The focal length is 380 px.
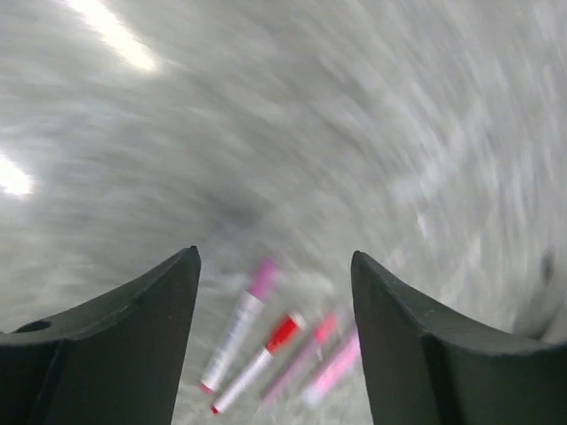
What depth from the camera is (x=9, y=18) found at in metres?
0.207

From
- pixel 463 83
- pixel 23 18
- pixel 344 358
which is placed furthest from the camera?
pixel 344 358

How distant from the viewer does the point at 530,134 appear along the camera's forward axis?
393 mm

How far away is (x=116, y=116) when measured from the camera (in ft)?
0.789

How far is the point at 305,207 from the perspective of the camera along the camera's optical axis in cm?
31.3

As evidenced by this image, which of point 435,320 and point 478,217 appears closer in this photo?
point 435,320

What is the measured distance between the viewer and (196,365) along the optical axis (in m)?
0.316

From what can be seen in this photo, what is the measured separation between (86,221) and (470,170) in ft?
1.119

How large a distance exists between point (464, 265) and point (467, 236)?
0.034 metres

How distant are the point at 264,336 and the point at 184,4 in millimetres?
261

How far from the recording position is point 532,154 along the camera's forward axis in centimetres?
40.3

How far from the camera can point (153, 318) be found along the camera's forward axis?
0.332 feet

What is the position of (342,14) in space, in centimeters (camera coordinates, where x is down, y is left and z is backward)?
(-14.5, -4.3, -27.7)

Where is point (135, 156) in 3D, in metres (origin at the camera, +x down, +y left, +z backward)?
(-0.036, 0.097, -0.251)

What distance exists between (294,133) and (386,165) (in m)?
0.094

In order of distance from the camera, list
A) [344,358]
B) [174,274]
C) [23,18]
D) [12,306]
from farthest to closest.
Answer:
[344,358] > [12,306] > [23,18] > [174,274]

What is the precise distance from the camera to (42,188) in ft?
0.774

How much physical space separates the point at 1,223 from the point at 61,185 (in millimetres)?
41

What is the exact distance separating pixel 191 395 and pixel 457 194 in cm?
31.0

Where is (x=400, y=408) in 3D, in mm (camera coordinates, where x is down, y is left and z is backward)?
(44, -26, -84)

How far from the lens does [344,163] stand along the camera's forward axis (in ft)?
1.035

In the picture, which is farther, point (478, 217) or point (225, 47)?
point (478, 217)
